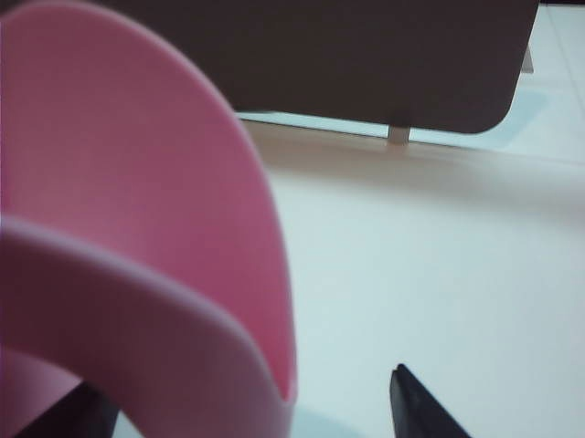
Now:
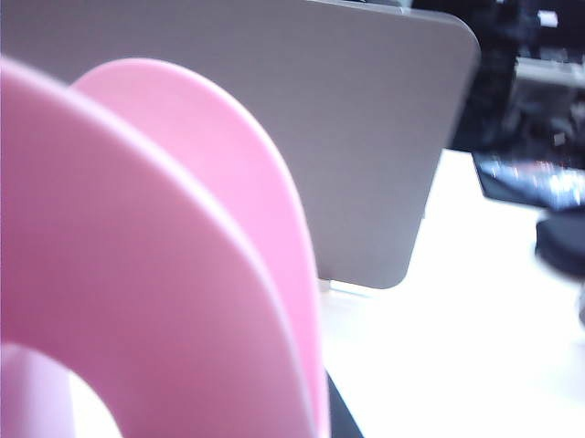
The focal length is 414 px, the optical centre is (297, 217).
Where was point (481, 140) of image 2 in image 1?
out of view
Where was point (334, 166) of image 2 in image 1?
out of view
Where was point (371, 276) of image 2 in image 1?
[463, 116]
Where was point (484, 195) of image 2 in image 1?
out of view
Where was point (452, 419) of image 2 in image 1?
[570, 263]
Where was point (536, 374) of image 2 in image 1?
out of view
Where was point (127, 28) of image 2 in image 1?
out of view
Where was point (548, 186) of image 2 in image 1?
out of view
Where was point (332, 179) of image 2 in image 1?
out of view
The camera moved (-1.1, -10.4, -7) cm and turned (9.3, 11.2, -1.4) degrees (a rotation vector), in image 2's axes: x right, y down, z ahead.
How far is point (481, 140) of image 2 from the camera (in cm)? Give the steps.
In image 1: out of view, so can't triangulate
Estimated depth ≈ 257.1 cm
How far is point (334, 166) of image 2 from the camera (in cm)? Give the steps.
In image 1: out of view, so can't triangulate
Estimated depth ≈ 46.5 cm
